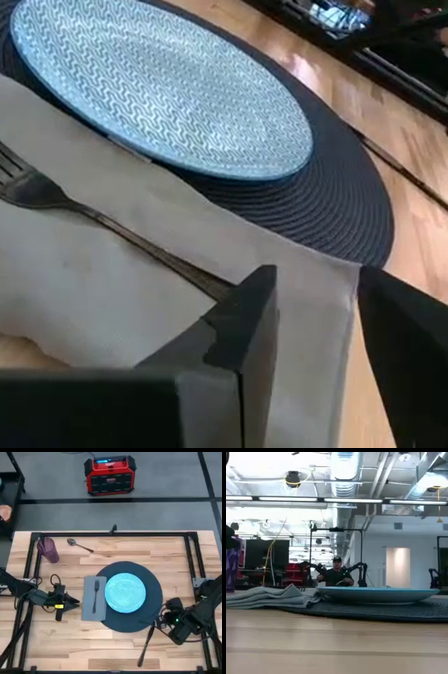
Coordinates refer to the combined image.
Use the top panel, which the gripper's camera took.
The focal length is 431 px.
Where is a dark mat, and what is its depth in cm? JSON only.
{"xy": [309, 197], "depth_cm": 31.0}
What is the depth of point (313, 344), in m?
0.211
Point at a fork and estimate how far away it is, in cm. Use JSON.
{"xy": [57, 197], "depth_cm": 19.3}
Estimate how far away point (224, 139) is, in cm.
29.2
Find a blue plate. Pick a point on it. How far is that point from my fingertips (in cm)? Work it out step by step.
Where the fingertips would meet: at (325, 288), depth ≈ 11.0 cm
Blue plate: at (156, 84), depth ≈ 30.1 cm
Ahead = object depth − fingertip depth = 30.1 − 11.0 = 19.1 cm
Right of the fingertips ≈ -10.0 cm
Down from the fingertips ≈ -11.0 cm
Distance = √(ahead² + right² + down²) = √(19.1² + (-10.0)² + (-11.0)²) = 24.2 cm
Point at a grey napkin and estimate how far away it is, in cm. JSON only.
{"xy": [16, 257], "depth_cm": 16.4}
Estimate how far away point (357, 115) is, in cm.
50.6
